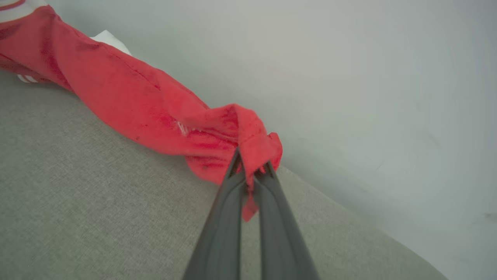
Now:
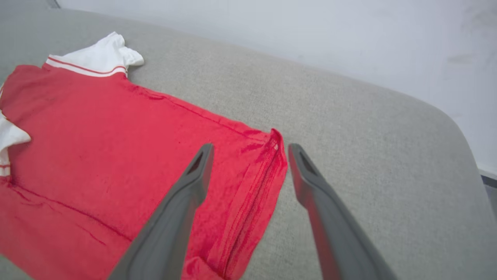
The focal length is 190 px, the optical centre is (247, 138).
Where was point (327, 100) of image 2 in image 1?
out of view
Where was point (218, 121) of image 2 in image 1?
out of view
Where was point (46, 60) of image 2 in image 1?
out of view
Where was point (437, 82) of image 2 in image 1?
[448, 231]
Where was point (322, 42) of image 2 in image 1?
[325, 141]
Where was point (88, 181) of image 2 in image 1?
out of view
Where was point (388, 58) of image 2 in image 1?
[402, 189]
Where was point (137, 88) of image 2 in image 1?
out of view
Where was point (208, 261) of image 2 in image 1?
out of view
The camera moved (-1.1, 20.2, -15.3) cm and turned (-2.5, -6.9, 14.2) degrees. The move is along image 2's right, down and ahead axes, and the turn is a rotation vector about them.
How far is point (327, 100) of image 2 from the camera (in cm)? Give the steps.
Match in image 1: out of view, so can't triangulate
Estimated depth ≈ 31.1 cm
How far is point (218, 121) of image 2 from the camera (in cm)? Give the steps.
Match in image 1: out of view, so can't triangulate
Estimated depth ≈ 26.1 cm
